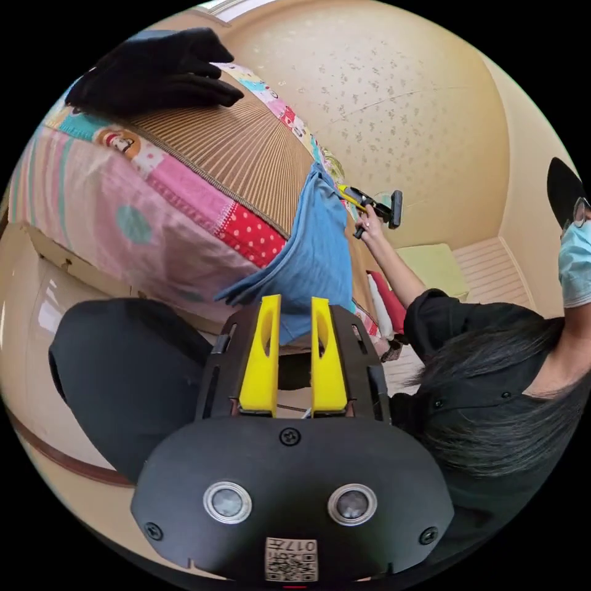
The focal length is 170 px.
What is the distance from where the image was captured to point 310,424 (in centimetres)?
4.9

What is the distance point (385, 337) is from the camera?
32.50 inches

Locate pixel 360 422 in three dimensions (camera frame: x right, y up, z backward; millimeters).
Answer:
(21, -41, -49)

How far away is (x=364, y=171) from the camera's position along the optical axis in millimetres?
1306

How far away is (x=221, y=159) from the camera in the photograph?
0.188 metres

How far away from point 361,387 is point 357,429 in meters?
0.022

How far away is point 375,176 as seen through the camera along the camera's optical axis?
1.336 metres

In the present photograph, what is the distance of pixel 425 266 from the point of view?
1859 millimetres

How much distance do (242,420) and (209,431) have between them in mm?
13

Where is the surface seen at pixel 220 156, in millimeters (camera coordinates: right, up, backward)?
(-114, 215, -187)

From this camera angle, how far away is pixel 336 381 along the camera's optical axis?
71 millimetres

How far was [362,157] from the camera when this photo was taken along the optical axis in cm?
118.8

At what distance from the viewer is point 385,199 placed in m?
1.342

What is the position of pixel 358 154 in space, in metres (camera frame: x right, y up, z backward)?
(0.543, 1.324, -1.168)
